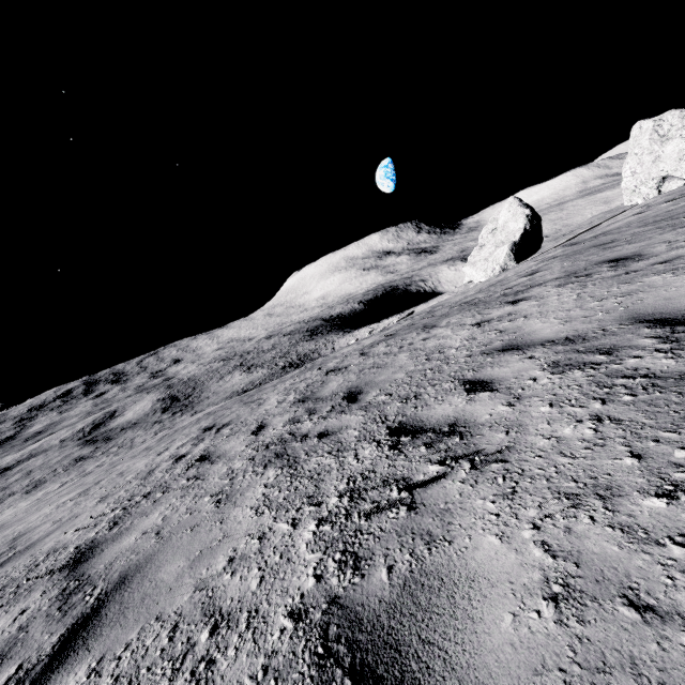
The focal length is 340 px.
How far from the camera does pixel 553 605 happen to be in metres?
1.38

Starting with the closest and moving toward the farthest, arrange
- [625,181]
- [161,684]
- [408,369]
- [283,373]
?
[161,684], [408,369], [625,181], [283,373]

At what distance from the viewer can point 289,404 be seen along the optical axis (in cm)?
742

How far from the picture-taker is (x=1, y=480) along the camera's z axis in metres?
59.8

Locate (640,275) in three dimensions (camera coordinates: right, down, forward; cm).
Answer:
(451, -101, 518)

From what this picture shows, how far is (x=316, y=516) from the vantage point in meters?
2.74

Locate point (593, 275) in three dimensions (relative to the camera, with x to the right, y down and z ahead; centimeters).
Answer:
(467, -125, 638)

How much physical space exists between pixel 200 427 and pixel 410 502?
9.38m

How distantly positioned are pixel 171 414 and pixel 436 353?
67.8 metres

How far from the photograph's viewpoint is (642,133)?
86.1ft

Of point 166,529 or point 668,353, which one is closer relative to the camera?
point 668,353

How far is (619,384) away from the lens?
272cm

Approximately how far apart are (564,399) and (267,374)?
230 feet

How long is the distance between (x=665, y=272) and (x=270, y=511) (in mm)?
6056

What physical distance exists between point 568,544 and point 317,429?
3.57 metres

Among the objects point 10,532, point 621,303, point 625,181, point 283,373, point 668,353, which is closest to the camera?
point 668,353

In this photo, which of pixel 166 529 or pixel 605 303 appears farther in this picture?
pixel 605 303

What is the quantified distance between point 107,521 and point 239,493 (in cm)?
250

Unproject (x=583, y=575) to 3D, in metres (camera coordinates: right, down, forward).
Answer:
(1.02, 0.98, 1.45)

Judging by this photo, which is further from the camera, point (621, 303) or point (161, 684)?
point (621, 303)

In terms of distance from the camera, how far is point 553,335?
441cm

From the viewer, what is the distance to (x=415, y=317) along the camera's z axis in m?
21.4

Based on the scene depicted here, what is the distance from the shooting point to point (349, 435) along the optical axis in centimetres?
414
